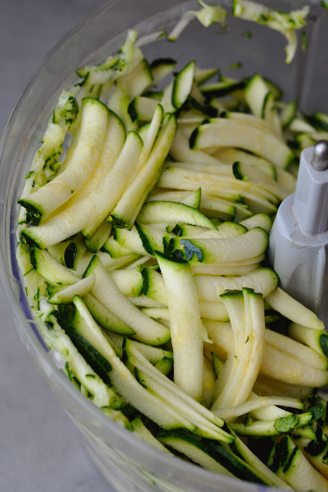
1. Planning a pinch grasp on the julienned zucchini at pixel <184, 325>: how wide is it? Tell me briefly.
The julienned zucchini at pixel <184, 325> measures 1.1cm across.
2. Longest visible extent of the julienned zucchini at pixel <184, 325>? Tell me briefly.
At full length, the julienned zucchini at pixel <184, 325> measures close to 5.0cm.
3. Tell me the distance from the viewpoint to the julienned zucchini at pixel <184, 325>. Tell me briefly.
The camera is separated from the julienned zucchini at pixel <184, 325> by 25.4cm.
